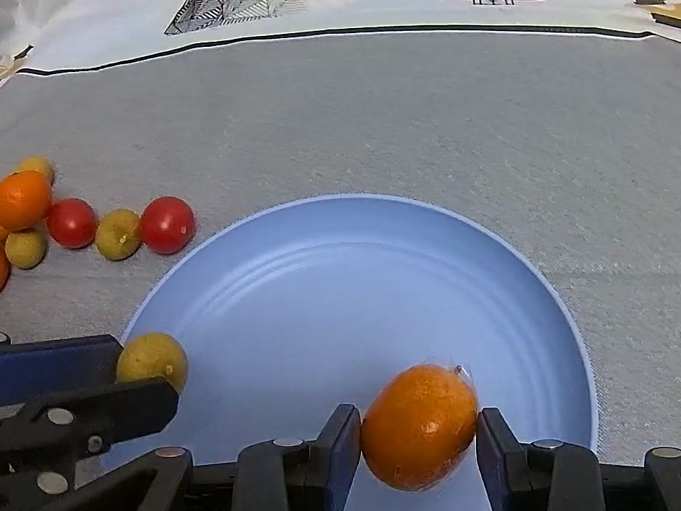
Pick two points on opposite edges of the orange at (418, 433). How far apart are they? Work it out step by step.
True size ≈ 3.6 cm
Opposite edges: (413, 491), (425, 363)
Apparent size = √((425 - 413)² + (491 - 363)²) = 129 px
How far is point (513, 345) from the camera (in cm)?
22.6
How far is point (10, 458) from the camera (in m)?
0.091
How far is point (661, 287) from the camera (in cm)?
24.9
